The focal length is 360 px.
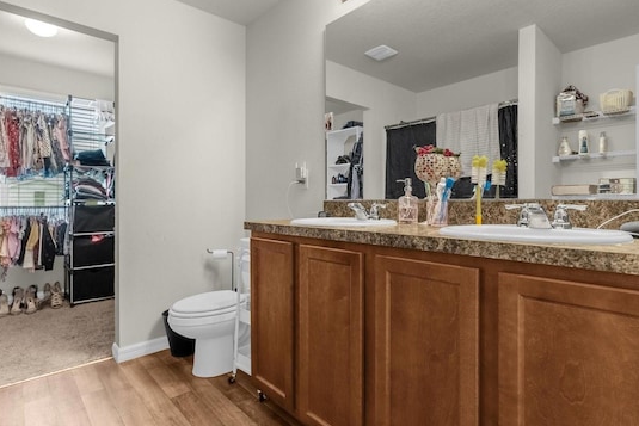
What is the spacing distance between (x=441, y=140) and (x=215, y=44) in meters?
2.01

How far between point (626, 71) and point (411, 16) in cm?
98

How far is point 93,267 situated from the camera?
12.1 ft

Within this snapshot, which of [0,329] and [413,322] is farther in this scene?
[0,329]

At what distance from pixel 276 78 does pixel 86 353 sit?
2316 mm

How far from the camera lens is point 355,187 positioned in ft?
6.98

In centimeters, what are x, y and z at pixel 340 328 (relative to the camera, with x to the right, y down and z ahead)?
(8, 42, 132)

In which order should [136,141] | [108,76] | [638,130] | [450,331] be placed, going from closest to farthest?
[450,331]
[638,130]
[136,141]
[108,76]

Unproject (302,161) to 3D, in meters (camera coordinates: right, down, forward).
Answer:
(-0.11, -0.35, 2.45)

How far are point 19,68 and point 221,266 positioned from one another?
2.96 metres

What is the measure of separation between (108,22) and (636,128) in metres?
2.81

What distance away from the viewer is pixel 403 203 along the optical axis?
171cm

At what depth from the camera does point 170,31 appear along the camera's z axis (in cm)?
255

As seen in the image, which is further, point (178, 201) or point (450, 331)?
point (178, 201)

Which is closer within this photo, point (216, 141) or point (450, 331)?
point (450, 331)

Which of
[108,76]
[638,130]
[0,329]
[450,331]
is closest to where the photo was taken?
[450,331]

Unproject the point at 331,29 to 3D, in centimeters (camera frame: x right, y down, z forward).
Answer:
(7, -113, 217)

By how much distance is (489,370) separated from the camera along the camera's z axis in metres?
0.91

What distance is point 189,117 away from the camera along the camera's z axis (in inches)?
105

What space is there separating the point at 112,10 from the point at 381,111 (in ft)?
6.15

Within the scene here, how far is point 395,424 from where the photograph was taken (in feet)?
3.74

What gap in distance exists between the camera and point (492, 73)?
1527 millimetres

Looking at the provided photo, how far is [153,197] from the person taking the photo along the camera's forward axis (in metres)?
2.52
